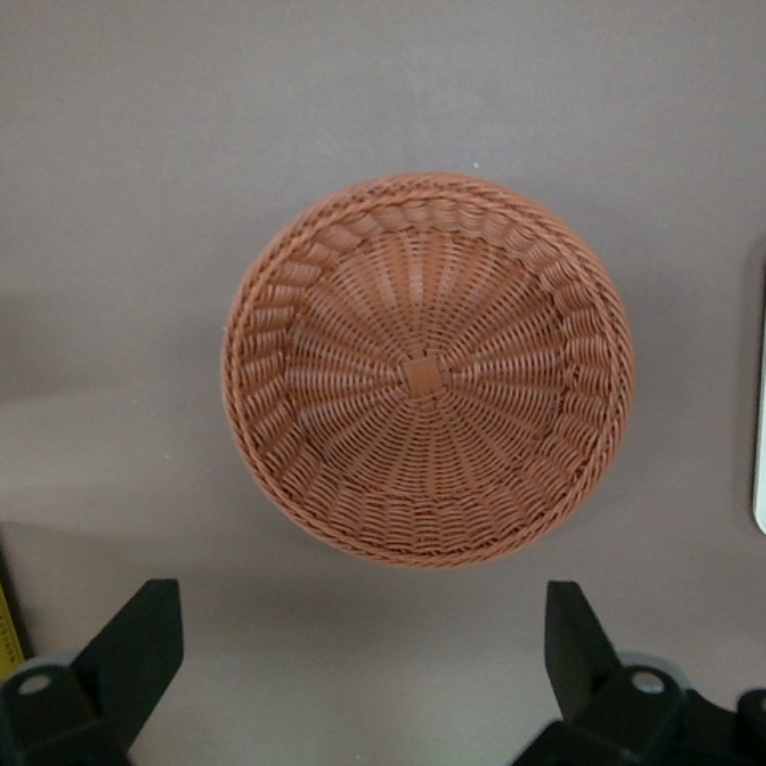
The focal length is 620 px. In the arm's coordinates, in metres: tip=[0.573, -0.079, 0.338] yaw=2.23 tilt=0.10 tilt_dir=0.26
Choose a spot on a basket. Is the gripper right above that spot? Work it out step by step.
Basket: pixel (428, 371)
Going straight down, the gripper lands at: (413, 349)
Offset right in the image ≈ 0.012 m
Offset up in the image ≈ -0.017 m
Image right, in the arm's axes = (cos(yaw), sin(yaw)) = (cos(2.23), sin(2.23)) = (-0.612, 0.790)
Image up, in the arm's axes = (-sin(yaw), cos(yaw)) = (-0.790, -0.612)
Move = offset right * image right + offset up * image up = 0.012 * (-0.612, 0.790) + (-0.017) * (-0.790, -0.612) = (0.006, 0.020) m
New position = tip + move = (0.573, -0.079) + (0.006, 0.020) = (0.579, -0.059) m
Length of the move = sqrt(0.006^2 + 0.020^2) = 0.021 m
Lined up (within 0.02 m)? 0.021 >= 0.02, so no
